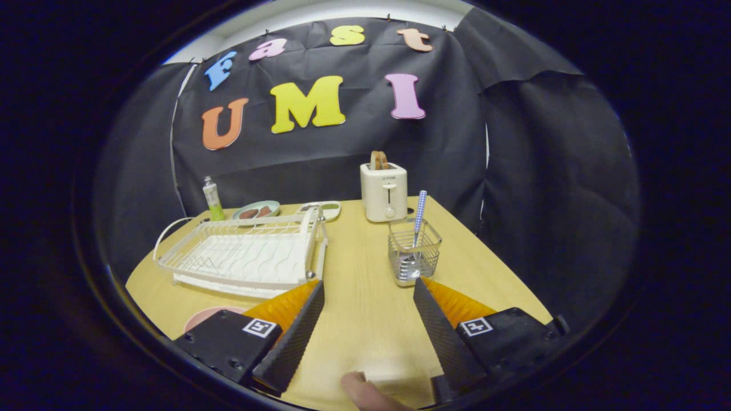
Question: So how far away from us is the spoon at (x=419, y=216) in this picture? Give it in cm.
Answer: around 30.7 centimetres

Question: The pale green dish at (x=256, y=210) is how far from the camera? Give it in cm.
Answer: around 65.8 centimetres

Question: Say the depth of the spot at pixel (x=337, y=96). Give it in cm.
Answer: around 65.5 centimetres

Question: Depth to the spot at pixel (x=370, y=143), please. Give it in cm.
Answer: around 74.9 centimetres

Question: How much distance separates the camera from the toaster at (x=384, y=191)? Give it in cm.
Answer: around 47.7 centimetres

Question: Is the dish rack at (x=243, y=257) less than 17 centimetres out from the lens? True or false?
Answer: false

